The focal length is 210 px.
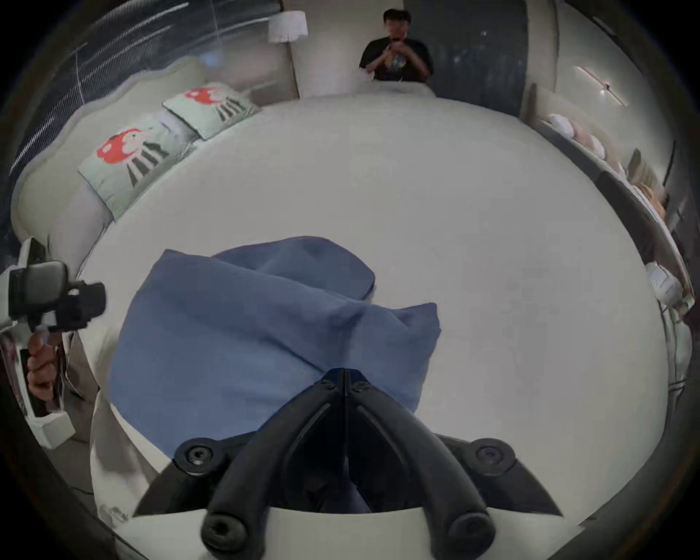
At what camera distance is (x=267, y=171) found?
292mm

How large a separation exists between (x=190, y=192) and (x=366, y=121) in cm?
43.1

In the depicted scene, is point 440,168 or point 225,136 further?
point 225,136

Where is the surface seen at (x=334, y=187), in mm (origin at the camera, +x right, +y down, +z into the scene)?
(-19, -115, 237)

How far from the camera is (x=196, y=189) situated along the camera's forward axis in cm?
31.0

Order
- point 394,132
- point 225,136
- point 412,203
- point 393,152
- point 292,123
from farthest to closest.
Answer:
1. point 225,136
2. point 292,123
3. point 394,132
4. point 393,152
5. point 412,203

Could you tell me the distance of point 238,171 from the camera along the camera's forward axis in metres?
0.32

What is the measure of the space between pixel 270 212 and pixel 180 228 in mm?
165

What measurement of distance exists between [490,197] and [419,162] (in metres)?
0.12

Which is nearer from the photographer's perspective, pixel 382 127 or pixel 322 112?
pixel 382 127

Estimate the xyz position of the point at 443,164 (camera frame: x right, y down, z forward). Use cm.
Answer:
(14.0, -17.5, 26.0)

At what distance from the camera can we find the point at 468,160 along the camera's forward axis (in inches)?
10.72

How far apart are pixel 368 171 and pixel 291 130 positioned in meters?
0.34

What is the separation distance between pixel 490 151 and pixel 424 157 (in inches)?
7.35

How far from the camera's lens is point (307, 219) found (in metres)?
0.21

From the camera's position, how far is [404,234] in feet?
0.60

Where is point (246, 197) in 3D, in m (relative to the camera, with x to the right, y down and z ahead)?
(-0.145, -0.118, 0.252)

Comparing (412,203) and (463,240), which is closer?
(463,240)

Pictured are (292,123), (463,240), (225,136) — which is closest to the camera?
(463,240)

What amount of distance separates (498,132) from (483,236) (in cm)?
56.0

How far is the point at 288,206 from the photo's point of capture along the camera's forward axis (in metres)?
0.23

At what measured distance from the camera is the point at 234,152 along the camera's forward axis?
0.40 m

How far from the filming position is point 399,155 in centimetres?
28.1
